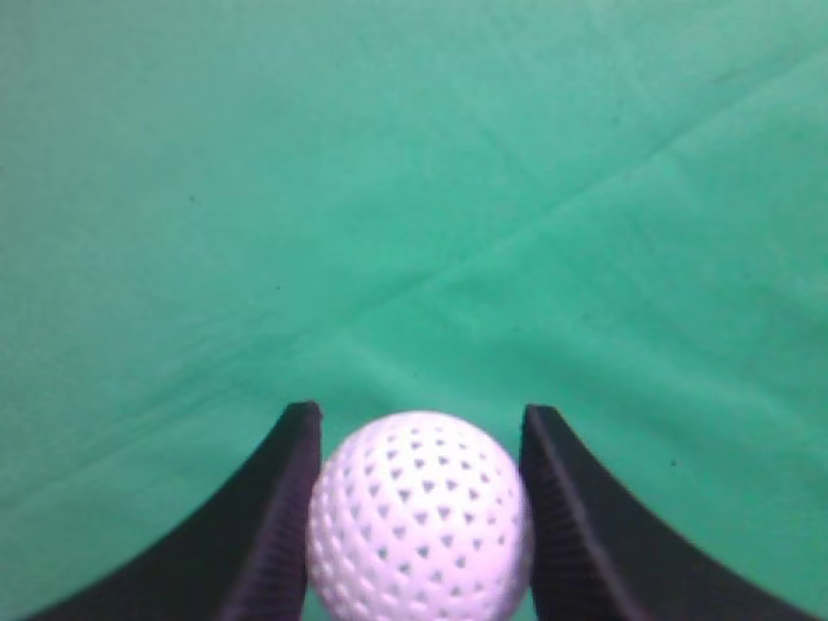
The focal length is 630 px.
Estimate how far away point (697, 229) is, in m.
0.225
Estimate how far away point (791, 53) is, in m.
0.221
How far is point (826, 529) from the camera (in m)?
0.232
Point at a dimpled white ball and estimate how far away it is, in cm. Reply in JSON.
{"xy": [419, 518], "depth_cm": 9.3}
